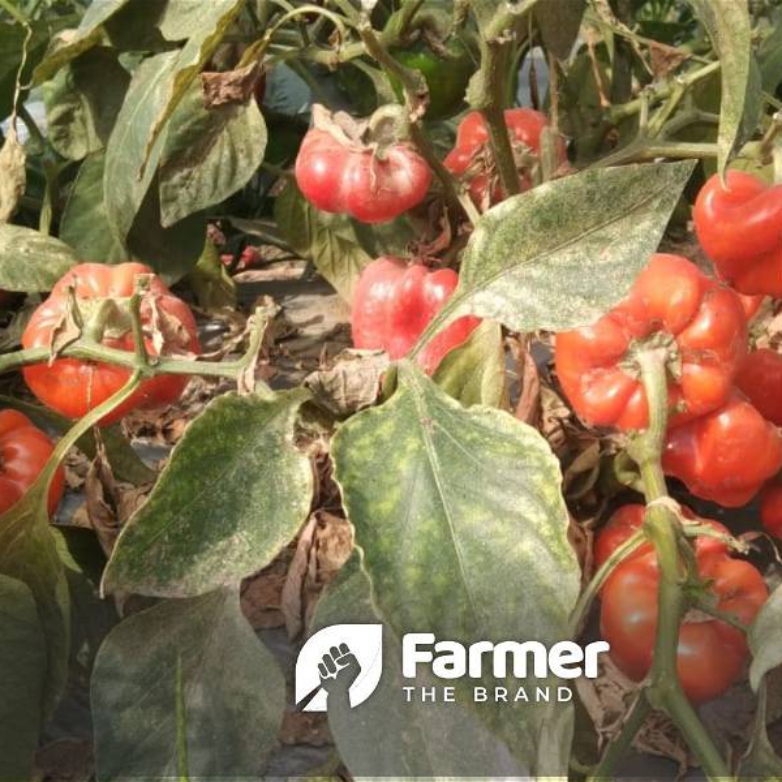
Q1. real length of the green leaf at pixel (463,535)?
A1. around 136 millimetres

